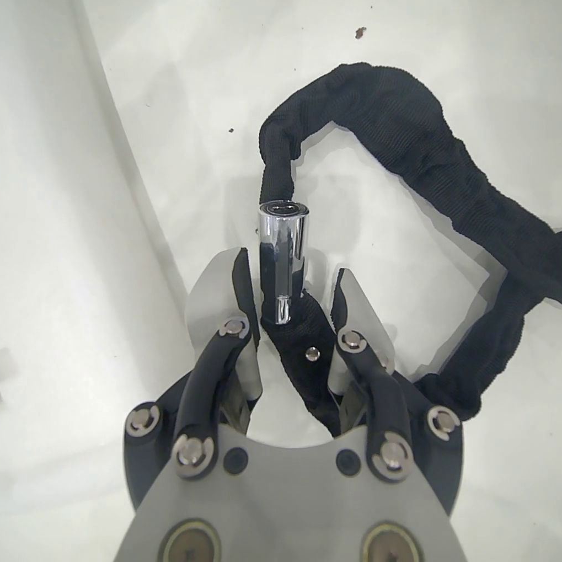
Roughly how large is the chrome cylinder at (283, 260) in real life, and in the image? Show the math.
Physical size ≈ 5.1 cm
Edge pixels: (283, 200), (283, 325)
Size in the image = 325 − 200 = 125 px
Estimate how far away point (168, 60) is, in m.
0.133
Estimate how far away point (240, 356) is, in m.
0.080
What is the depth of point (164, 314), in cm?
12.8
